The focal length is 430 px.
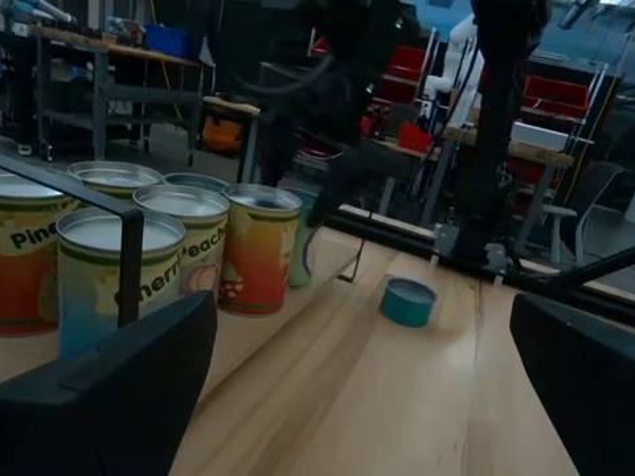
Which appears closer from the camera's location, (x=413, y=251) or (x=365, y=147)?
(x=365, y=147)

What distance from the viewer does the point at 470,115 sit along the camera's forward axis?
2229 mm

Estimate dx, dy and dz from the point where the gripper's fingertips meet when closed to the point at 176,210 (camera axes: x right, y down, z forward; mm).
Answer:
(-115, -40, 202)

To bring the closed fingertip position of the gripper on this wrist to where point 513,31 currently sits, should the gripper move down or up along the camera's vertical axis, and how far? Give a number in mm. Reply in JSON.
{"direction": "up", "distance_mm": 283}

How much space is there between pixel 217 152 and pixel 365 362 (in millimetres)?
4371

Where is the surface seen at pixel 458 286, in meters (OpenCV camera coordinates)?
(0.218, 0.075, 0.654)

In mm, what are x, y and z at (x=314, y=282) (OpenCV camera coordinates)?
(-3, 49, 476)

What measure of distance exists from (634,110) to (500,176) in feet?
16.039

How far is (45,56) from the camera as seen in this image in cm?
328.2

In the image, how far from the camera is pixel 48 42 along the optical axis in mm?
3275

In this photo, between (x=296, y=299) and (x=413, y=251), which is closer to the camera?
(x=296, y=299)

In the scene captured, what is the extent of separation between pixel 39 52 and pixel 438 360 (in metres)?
3.868

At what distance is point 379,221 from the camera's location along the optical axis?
82.3cm

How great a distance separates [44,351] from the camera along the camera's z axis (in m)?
0.287

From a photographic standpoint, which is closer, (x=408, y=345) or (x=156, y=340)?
(x=156, y=340)

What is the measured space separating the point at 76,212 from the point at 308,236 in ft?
0.713

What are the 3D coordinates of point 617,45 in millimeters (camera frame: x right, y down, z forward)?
(3024, -1945, 4176)

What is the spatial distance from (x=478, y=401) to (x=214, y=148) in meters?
4.438

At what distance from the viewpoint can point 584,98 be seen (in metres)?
3.290

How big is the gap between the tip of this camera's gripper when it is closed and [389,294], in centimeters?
41.6

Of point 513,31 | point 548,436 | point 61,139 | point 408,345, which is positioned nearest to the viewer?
point 548,436

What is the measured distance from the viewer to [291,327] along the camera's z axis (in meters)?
0.447

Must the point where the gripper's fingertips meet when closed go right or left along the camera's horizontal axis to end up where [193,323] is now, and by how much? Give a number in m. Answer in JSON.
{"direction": "left", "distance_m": 0.041}

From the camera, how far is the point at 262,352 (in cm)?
39.2

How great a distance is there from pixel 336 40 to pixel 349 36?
1.1 centimetres

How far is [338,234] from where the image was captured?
2.489ft

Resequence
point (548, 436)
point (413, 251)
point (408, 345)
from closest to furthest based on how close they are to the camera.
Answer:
1. point (548, 436)
2. point (408, 345)
3. point (413, 251)
